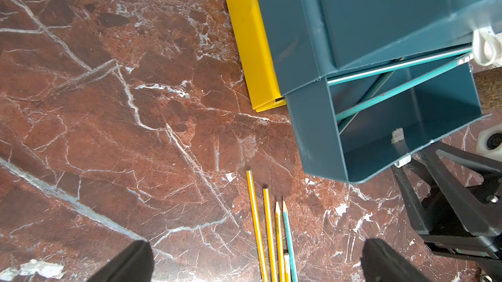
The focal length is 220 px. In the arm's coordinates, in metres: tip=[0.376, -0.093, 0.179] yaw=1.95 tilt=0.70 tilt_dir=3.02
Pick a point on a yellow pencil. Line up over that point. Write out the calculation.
Yellow pencil: at (250, 175)
Spot straight below the gripper: (200, 193)
Gap right in the image ~ 0.059 m
Gap up in the image ~ 0.016 m
Image right, in the arm's axes = (cos(yaw), sin(yaw)) = (cos(1.95), sin(1.95)) = (-0.370, 0.929)
Image up, in the arm's axes = (-sin(yaw), cos(yaw)) = (-0.929, -0.370)
Move = gap right * image right + gap up * image up = 0.059 * (-0.370, 0.929) + 0.016 * (-0.929, -0.370) = (-0.037, 0.049) m
Goal = tip + move = (0.376, -0.093) + (-0.037, 0.049) = (0.339, -0.044) m
Distance to move = sqrt((-0.037)**2 + 0.049**2) = 0.061 m
Lined up to begin with (within 0.02 m)? 0.061 >= 0.02, so no
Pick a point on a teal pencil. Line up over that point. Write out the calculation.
Teal pencil: at (285, 211)
Spot straight below the gripper: (200, 193)
Gap right in the image ~ 0.106 m
Gap up in the image ~ -0.027 m
Image right, in the arm's axes = (cos(yaw), sin(yaw)) = (cos(1.95), sin(1.95)) = (-0.370, 0.929)
Image up, in the arm's axes = (-sin(yaw), cos(yaw)) = (-0.929, -0.370)
Move = gap right * image right + gap up * image up = 0.106 * (-0.370, 0.929) + (-0.027) * (-0.929, -0.370) = (-0.014, 0.108) m
Goal = tip + move = (0.376, -0.093) + (-0.014, 0.108) = (0.362, 0.015) m
Distance to move = sqrt((-0.014)**2 + 0.108**2) = 0.109 m
Lined up to begin with (within 0.02 m)? 0.109 >= 0.02, so no
